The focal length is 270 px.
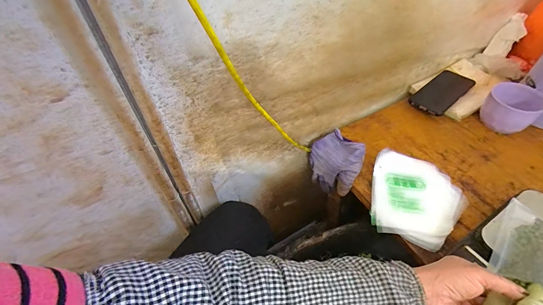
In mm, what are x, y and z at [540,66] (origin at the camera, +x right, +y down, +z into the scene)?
(548, -175, 555)

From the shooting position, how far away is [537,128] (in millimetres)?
583

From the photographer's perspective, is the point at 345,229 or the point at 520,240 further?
the point at 345,229

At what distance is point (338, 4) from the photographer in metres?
0.388

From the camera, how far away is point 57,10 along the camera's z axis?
0.240 m

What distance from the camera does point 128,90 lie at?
1.029 ft

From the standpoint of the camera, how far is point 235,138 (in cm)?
47.3

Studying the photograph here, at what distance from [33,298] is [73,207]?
0.273 meters

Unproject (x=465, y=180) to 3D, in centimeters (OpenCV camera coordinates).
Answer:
(35.5, 5.1, 49.7)

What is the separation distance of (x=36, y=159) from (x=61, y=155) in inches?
0.94

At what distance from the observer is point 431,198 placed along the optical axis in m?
0.462

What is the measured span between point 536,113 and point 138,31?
692 mm

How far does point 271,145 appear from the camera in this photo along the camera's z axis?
21.21 inches

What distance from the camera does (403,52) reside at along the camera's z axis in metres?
0.563

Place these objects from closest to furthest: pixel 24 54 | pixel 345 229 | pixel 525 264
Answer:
pixel 24 54, pixel 525 264, pixel 345 229

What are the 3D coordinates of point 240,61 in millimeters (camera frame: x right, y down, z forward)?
(-43, -127, 381)

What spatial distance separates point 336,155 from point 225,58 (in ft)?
1.058

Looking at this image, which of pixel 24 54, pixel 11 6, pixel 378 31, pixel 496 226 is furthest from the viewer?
pixel 378 31

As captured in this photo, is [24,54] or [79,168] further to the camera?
[79,168]

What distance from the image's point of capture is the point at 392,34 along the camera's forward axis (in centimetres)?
49.8

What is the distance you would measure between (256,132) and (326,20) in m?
0.212

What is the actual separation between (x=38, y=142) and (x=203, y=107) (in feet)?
0.637
